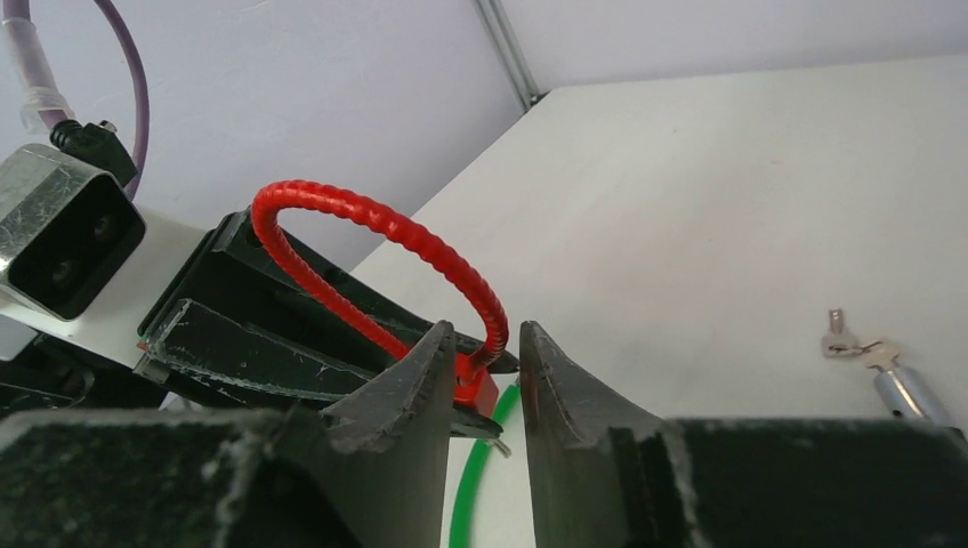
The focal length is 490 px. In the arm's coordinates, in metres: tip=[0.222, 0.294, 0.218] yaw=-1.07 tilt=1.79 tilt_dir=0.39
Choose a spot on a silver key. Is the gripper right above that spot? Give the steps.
Silver key: at (838, 343)
Where the gripper would land: below the image
Error right in the image ≈ 0.144 m
Error up in the image ≈ 0.115 m
Image right, in the arm's axes = (cos(yaw), sin(yaw)) = (cos(-1.07), sin(-1.07)) = (0.480, -0.877)
Image up, in the arm's axes = (-sin(yaw), cos(yaw)) = (0.877, 0.480)
Move = error right × image right + error up × image up = 0.144 × (0.480, -0.877) + 0.115 × (0.877, 0.480) = (0.170, -0.071) m
Target = tip + move = (0.222, 0.294) + (0.170, -0.071) = (0.392, 0.223) m
Distance to move = √(0.170² + (-0.071)²) = 0.184 m
Lined up (within 0.02 m)? 0.184 ≥ 0.02, so no
